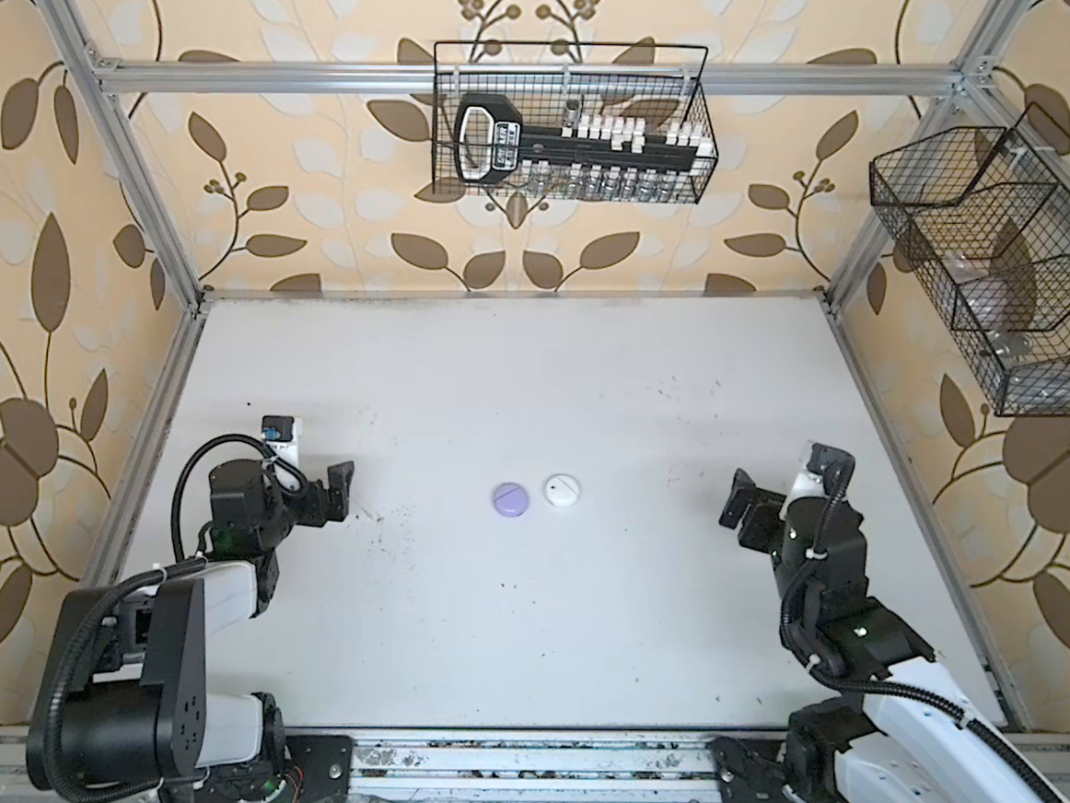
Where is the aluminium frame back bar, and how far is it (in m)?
(107, 76), 0.932 m
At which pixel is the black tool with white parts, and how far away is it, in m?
(494, 139), 0.847 m
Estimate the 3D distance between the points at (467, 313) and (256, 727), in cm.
74.6
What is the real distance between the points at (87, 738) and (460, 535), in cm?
55.6
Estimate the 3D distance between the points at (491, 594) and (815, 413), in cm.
58.8
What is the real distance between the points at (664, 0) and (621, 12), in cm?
5.4
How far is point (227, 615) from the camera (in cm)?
61.0
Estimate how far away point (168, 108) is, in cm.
99.0
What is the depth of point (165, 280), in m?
1.209
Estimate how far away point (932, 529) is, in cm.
98.6
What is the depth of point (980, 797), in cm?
48.6
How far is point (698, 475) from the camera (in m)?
0.994
